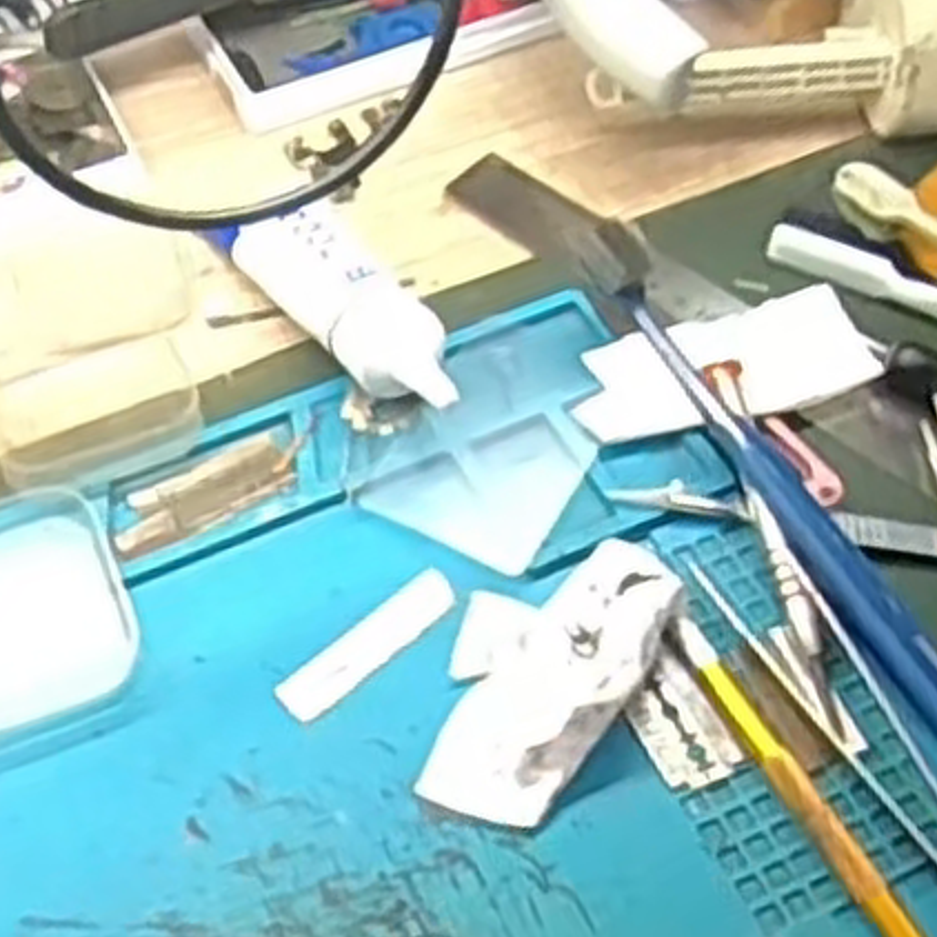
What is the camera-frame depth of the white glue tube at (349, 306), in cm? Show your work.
Opposite edges: (265, 220), (450, 406)
True size parallel to the image plane ≈ 8.3 cm
Apparent size = √((450 - 265)² + (406 - 220)²) = 262 px
Focal length ≈ 1520 px
Distance = focal length × true size / apparent size = 1520 × 8.3 / 262 = 48.2 cm
